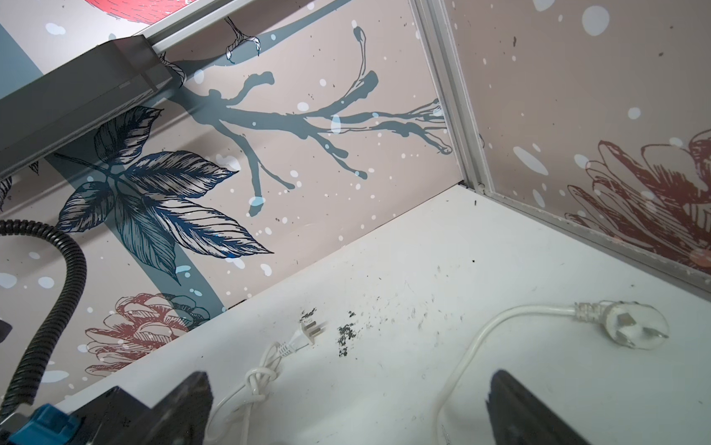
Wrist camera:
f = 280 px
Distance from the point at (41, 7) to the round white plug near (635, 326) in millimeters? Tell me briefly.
It comes to 775 mm.
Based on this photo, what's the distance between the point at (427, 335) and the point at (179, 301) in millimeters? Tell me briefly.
Around 509 mm, point to point.
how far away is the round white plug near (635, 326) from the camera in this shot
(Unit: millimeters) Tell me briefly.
Roughly 207 mm.
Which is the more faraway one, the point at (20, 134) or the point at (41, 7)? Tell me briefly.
It would be the point at (41, 7).
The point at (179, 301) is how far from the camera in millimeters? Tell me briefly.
564 mm, roughly.
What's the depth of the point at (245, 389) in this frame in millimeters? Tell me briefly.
354 mm, roughly.
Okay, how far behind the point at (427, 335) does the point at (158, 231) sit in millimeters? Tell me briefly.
Approximately 219 mm.
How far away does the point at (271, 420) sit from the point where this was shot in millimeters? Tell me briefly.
The camera is 298 mm from the point at (271, 420).
